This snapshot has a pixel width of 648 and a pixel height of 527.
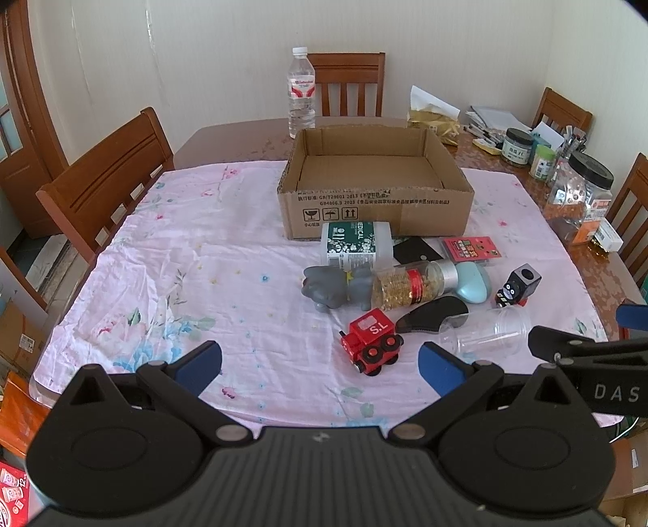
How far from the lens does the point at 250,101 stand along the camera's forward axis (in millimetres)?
1280

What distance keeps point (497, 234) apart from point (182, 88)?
4.982 feet

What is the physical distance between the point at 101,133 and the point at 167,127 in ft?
1.612

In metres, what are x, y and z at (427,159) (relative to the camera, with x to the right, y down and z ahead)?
(0.208, -0.220, 0.534)

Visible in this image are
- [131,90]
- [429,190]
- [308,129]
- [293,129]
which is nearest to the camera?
[429,190]

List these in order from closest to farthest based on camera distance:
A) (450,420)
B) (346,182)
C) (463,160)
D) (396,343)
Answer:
(450,420) < (396,343) < (346,182) < (463,160)

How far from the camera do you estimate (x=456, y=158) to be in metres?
0.583

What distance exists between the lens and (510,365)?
262 mm

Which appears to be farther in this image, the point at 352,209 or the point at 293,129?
the point at 293,129

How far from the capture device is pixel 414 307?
1.050 feet

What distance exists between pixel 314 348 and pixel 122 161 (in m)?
0.606

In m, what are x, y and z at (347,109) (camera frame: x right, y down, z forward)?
(0.126, -0.755, 1.260)

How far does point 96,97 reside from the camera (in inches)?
44.87

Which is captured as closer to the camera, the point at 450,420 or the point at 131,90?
the point at 450,420

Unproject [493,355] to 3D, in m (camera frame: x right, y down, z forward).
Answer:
(0.180, 0.087, 0.270)

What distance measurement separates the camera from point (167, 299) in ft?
1.100

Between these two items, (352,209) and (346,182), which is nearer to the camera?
(352,209)

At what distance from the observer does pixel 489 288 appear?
31.3 cm

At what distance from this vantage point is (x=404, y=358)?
0.281 m

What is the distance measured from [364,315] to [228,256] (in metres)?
0.199

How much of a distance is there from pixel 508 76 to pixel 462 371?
5.559 feet

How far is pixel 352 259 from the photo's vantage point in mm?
334

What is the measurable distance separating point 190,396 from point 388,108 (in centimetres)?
152.9
